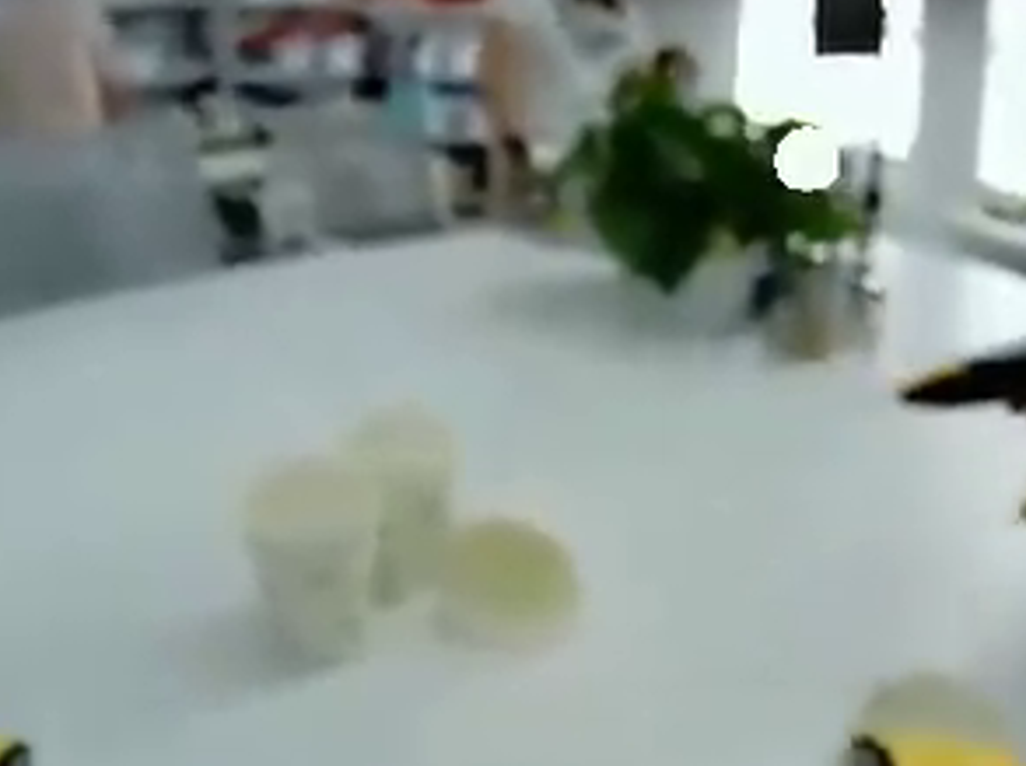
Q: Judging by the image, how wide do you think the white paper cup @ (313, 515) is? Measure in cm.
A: ~5.5 centimeters.
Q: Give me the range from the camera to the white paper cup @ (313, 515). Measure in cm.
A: ~34.5 centimeters.
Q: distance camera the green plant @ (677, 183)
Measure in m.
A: ~0.740 meters.
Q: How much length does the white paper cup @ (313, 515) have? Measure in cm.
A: ~10.4 centimeters.
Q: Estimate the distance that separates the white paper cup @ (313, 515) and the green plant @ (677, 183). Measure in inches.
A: ~23.5 inches.
